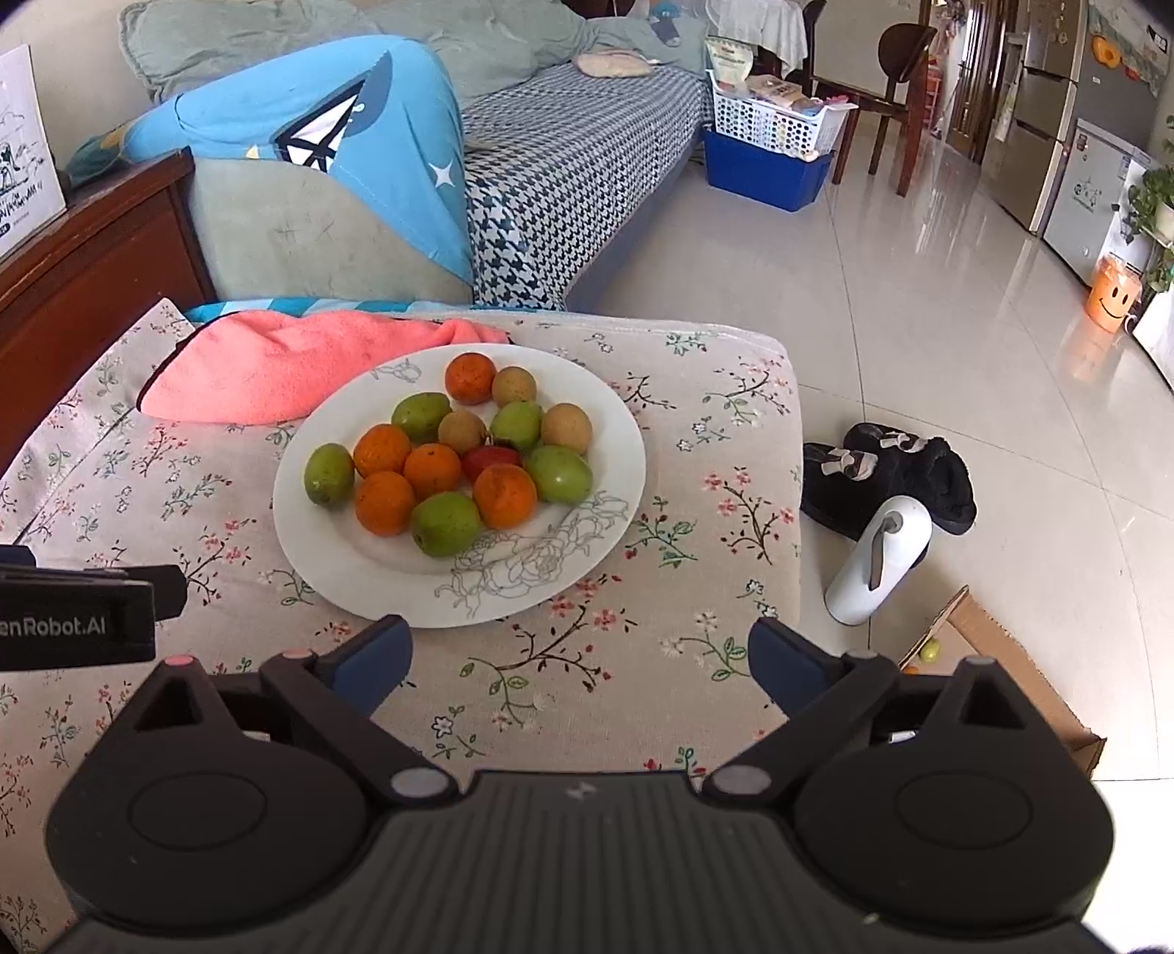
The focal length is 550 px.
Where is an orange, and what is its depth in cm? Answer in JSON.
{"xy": [503, 492], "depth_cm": 25.6}
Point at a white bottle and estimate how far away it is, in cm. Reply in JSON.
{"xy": [899, 531], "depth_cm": 47.1}
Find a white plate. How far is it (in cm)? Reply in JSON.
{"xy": [368, 574], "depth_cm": 24.9}
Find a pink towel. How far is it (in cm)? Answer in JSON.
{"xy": [250, 365], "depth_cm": 34.1}
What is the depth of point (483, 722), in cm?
21.3
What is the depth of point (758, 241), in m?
1.291
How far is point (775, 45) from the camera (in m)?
1.570
